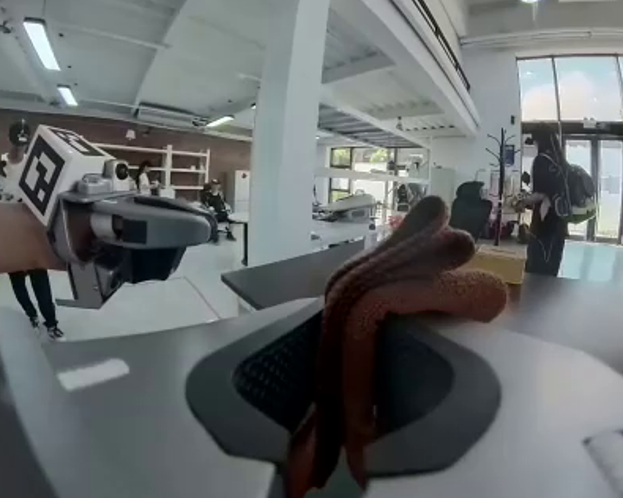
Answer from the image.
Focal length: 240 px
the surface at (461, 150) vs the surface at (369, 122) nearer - the surface at (369, 122)
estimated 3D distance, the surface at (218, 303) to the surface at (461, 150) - 6.04 meters
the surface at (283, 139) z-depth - 0.99 meters
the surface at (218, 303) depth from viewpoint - 2.70 meters
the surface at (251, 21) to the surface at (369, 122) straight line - 1.64 meters
